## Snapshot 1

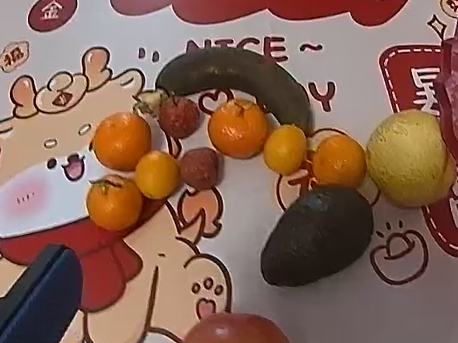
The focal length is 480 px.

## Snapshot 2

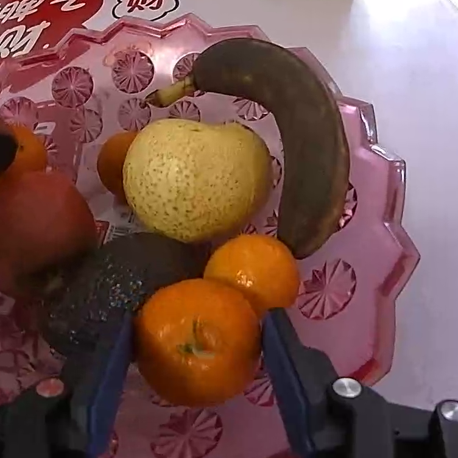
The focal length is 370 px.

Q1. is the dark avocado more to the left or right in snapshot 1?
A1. Right.

